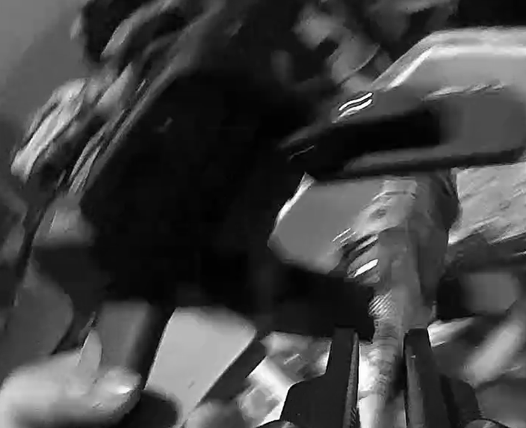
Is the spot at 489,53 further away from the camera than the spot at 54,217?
Yes.
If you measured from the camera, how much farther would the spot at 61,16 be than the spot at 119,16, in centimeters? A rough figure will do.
27
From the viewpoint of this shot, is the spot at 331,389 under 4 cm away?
No.
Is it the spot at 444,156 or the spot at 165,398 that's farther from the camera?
spot at 165,398
